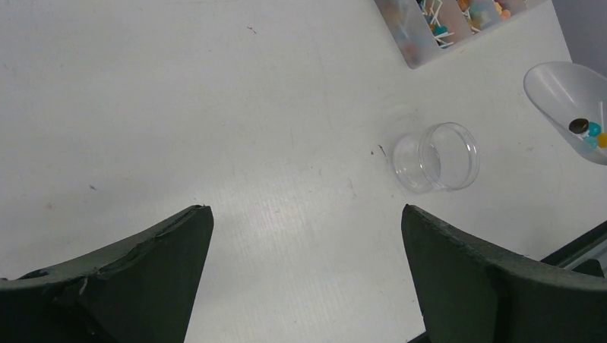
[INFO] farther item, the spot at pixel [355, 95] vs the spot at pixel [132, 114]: The spot at pixel [355, 95].
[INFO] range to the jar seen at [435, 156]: 45.1 centimeters.
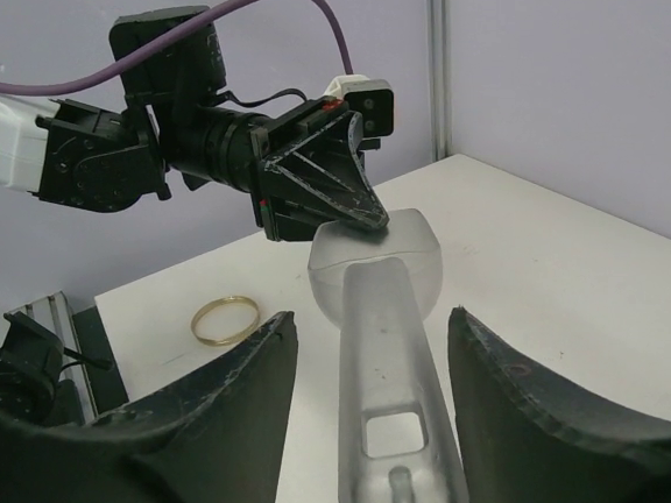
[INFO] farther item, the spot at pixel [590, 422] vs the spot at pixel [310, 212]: The spot at pixel [310, 212].
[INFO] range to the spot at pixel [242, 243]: 82.6 centimeters.
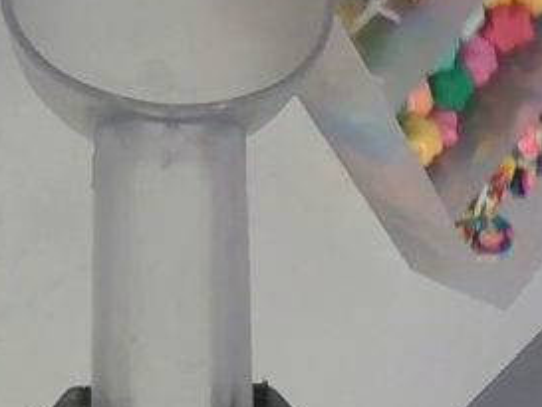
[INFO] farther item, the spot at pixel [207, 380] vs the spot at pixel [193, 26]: The spot at pixel [193, 26].
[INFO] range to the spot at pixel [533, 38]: 44.3 centimeters.
